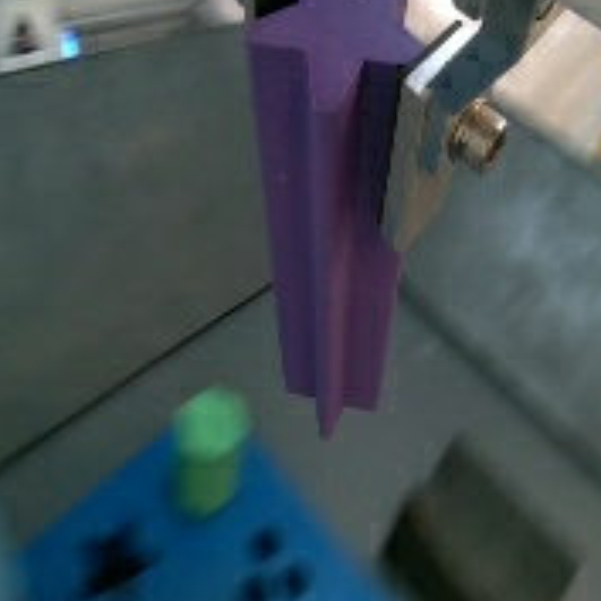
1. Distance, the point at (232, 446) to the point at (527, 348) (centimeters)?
Close to 36.0cm.
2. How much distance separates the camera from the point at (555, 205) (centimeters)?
That's 57.6cm.
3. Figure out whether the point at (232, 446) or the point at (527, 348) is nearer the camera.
The point at (232, 446).
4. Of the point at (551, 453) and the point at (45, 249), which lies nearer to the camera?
The point at (45, 249) is in front.
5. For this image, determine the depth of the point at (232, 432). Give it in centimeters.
34.3cm from the camera.
